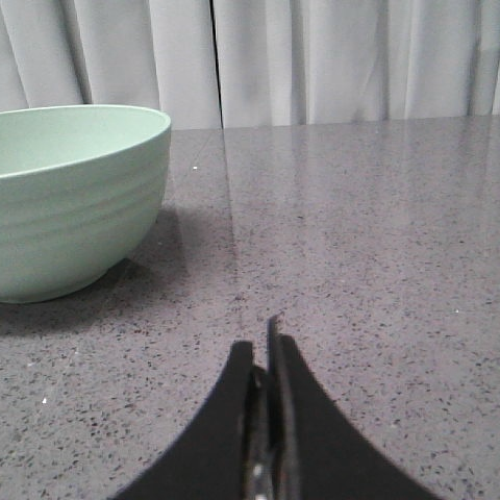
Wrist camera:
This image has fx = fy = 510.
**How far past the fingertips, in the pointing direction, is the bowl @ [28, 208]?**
About 14.0 cm

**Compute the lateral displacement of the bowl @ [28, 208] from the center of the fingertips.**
Left 11.4 cm

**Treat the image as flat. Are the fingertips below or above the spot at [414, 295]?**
Below

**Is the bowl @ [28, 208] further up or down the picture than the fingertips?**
Up

